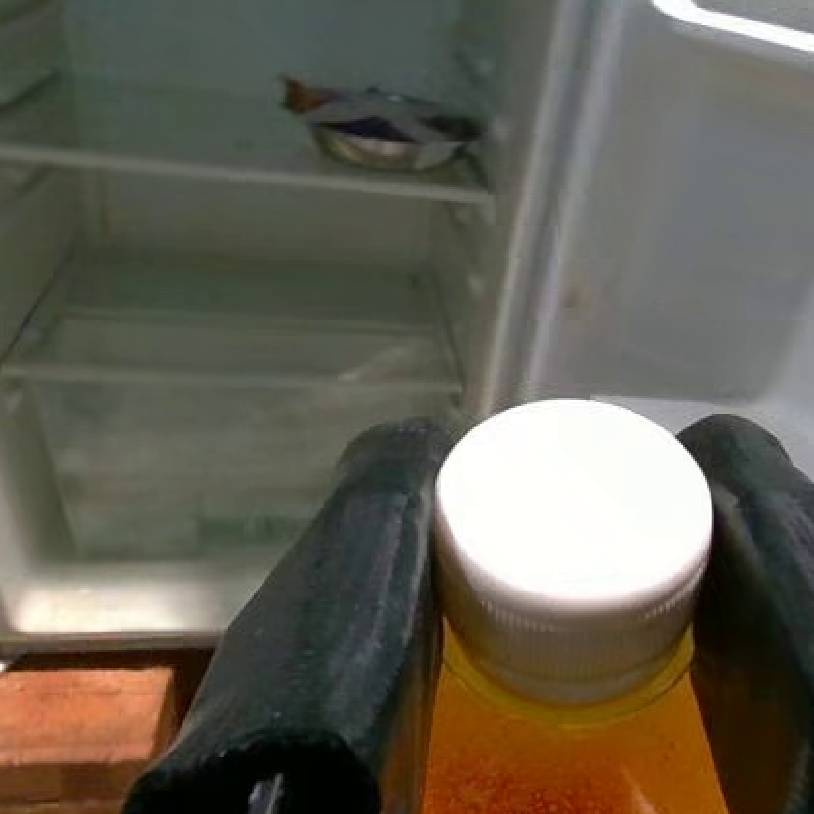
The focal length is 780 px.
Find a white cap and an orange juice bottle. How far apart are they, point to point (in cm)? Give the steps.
White cap: at (570, 502), depth: about 7.6 cm
Orange juice bottle: at (570, 773), depth: about 8.6 cm
Offset in the image plane: about 3.1 cm
Depth offset = 8.6 - 7.6 = 1.0 cm
Straight-line distance = sqrt(offset in the image plane^2 + depth offset^2) = sqrt(3.1^2 + 1.0^2) = 3.3 cm
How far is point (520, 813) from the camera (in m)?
0.09
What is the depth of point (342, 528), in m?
0.07
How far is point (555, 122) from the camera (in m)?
0.48
